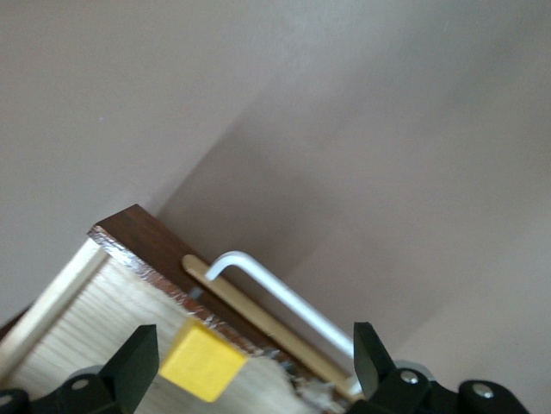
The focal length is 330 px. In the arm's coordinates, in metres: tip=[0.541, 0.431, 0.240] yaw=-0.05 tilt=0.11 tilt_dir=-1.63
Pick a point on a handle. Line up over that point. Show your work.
Handle: pixel (275, 289)
Where the gripper would land: (266, 213)
Gap right in the image ≈ 0.010 m
Gap up in the image ≈ -0.027 m
Image right, in the arm's axes = (cos(yaw), sin(yaw)) = (cos(-0.05), sin(-0.05)) = (0.999, -0.050)
Image up, in the arm's axes = (-sin(yaw), cos(yaw)) = (0.050, 0.999)
Move = gap right · image right + gap up · image up = 0.010 · (0.999, -0.050) + (-0.027) · (0.050, 0.999) = (0.009, -0.027) m
Goal = tip + move = (0.541, 0.431) + (0.009, -0.027) = (0.550, 0.404) m
Length of the move = √(0.009² + (-0.027)²) = 0.028 m
Already lined up (within 0.02 m)? 0.028 ≥ 0.02, so no
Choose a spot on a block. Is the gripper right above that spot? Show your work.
Block: pixel (203, 361)
Where the gripper would land: (266, 213)
Gap right in the image ≈ -0.043 m
Gap up in the image ≈ -0.066 m
Image right, in the arm's axes = (cos(yaw), sin(yaw)) = (cos(-0.05), sin(-0.05)) = (0.999, -0.050)
Image up, in the arm's axes = (-sin(yaw), cos(yaw)) = (0.050, 0.999)
Move = gap right · image right + gap up · image up = -0.043 · (0.999, -0.050) + (-0.066) · (0.050, 0.999) = (-0.046, -0.064) m
Goal = tip + move = (0.541, 0.431) + (-0.046, -0.064) = (0.495, 0.367) m
Length of the move = √((-0.046)² + (-0.064)²) = 0.079 m
Lined up (within 0.02 m)? 0.079 ≥ 0.02, so no
